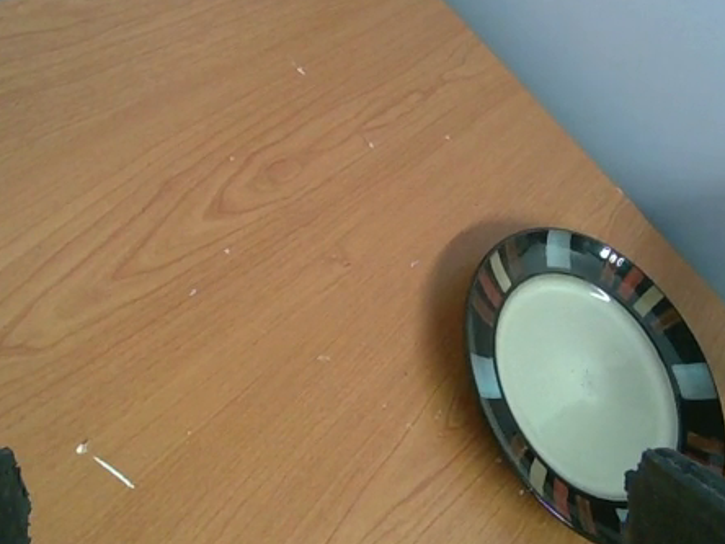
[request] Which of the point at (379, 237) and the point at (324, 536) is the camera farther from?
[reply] the point at (379, 237)
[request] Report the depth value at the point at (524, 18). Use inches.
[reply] 24.6 inches
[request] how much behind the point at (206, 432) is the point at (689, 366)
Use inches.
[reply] 6.6 inches
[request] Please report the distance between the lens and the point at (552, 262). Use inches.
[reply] 19.0 inches
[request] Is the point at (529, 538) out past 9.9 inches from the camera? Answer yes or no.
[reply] yes
